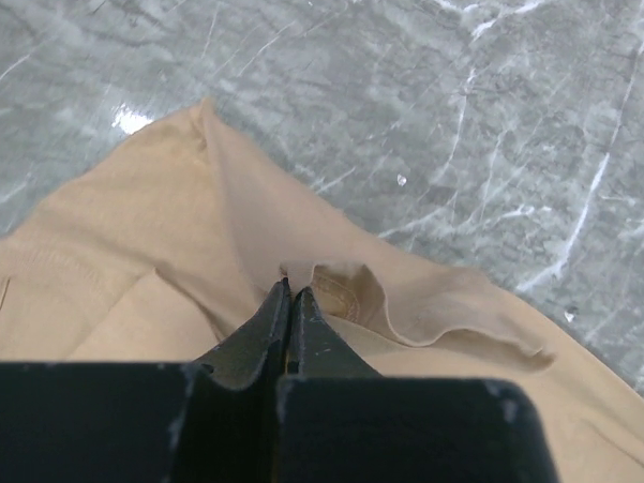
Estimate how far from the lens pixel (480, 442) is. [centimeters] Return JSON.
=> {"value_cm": 3.0}
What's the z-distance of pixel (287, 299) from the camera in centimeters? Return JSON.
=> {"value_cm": 12.8}
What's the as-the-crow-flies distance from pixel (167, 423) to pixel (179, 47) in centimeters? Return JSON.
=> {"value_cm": 25.4}
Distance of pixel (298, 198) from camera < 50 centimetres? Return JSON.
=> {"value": true}
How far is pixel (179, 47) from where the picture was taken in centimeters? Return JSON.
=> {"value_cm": 24.0}
